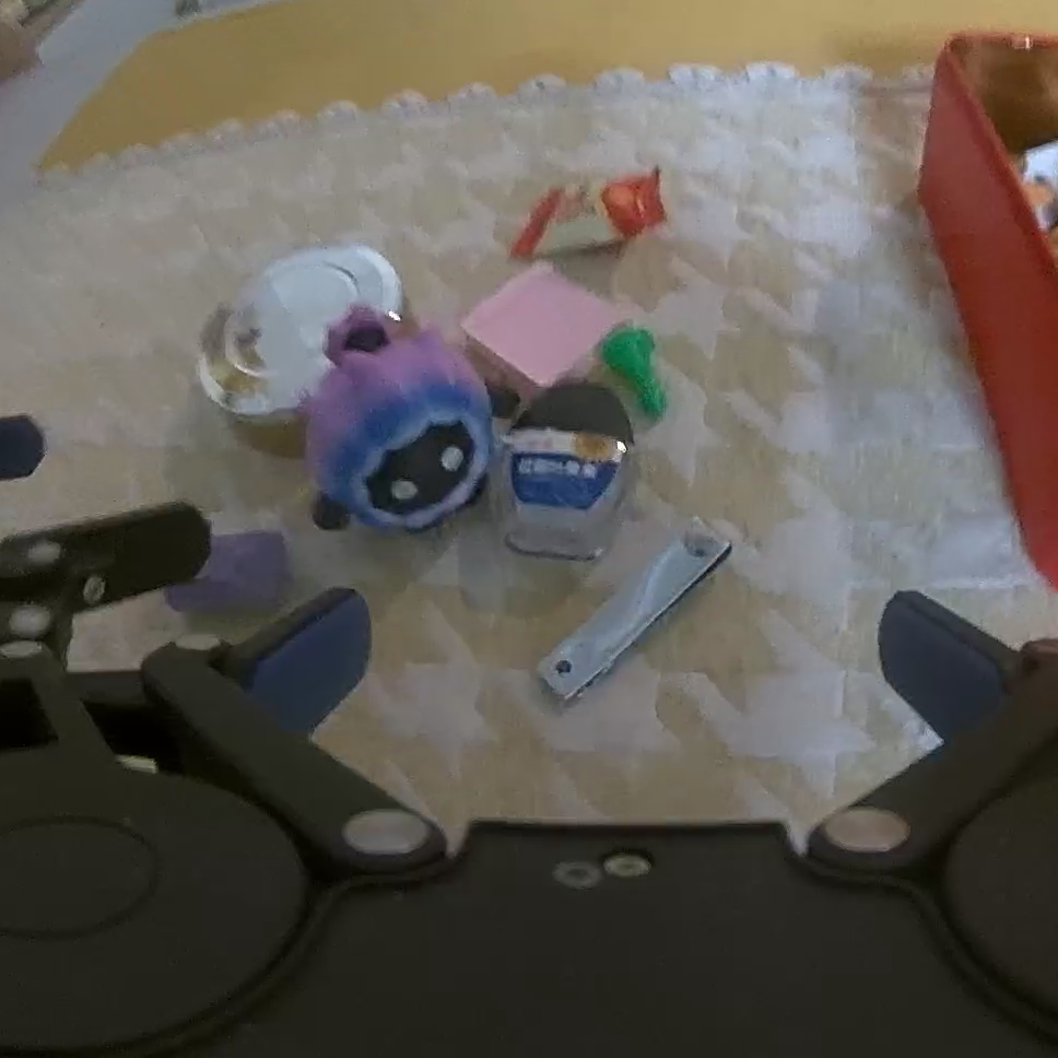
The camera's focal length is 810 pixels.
### Does the width of the purple plush toy exceed 0.06m?
[a] No
[b] Yes
a

### What's the distance from my viewpoint to the purple plush toy?
[a] 0.390m
[b] 0.048m
[c] 0.096m
[d] 0.194m
d

